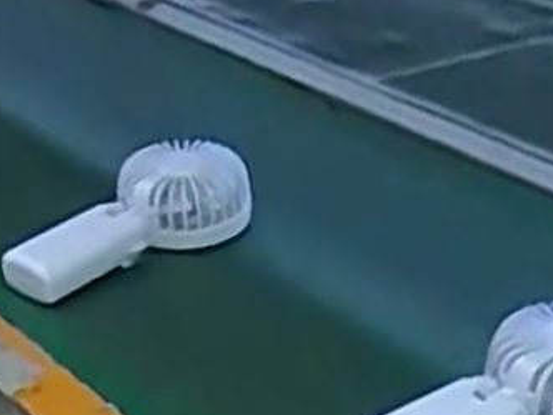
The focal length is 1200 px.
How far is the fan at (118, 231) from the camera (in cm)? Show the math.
Opposite edges: (1, 260), (248, 171)
Real size ≈ 16.8 cm
Apparent size = sqrt((248 - 1)^2 + (260 - 171)^2) = 263 px
Distance = focal length * real size / apparent size = 1200 * 16.8 / 263 = 76.7 cm
